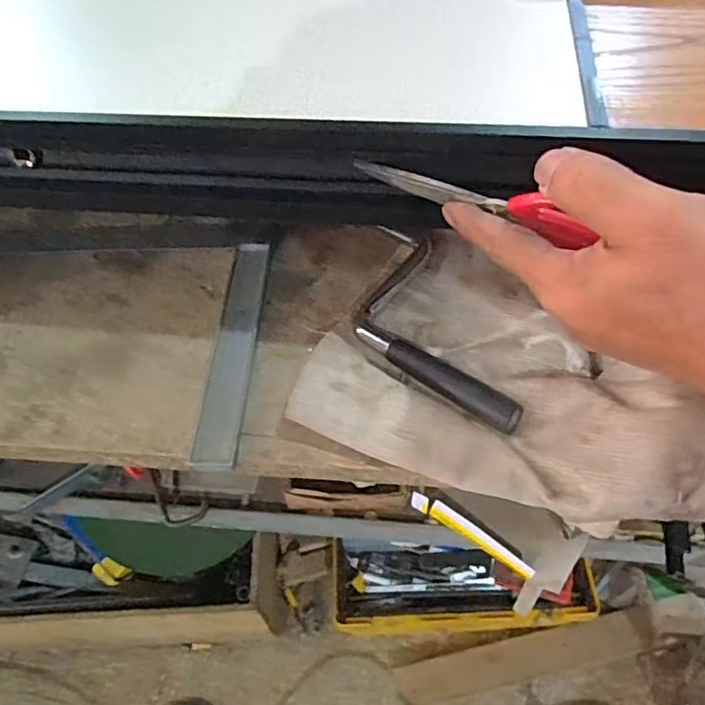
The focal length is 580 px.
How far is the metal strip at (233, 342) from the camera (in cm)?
39.3
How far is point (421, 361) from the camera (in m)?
0.372
